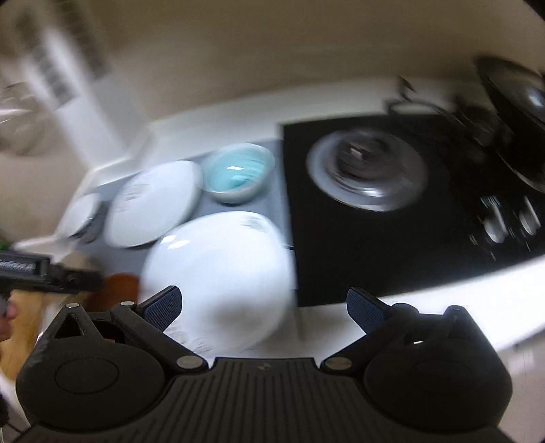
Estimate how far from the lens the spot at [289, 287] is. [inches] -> 11.5 inches
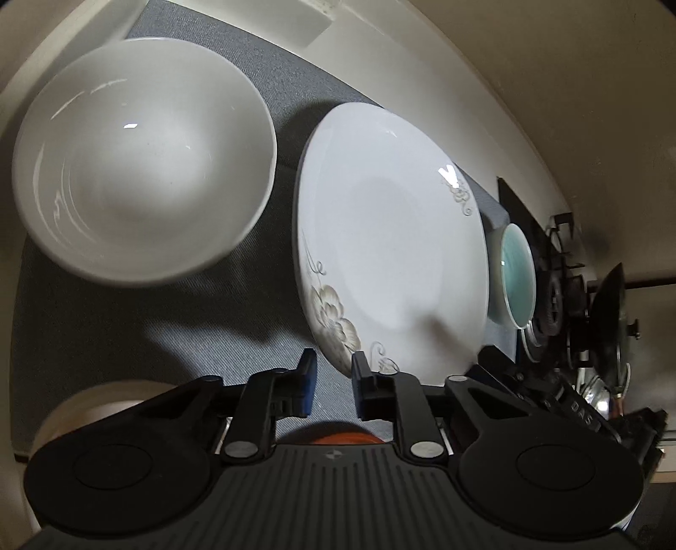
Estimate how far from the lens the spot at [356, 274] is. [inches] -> 8.7 inches
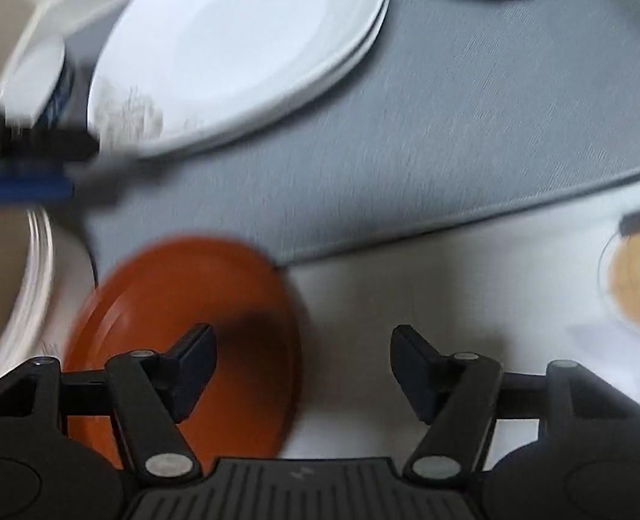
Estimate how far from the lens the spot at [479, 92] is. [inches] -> 7.5 inches
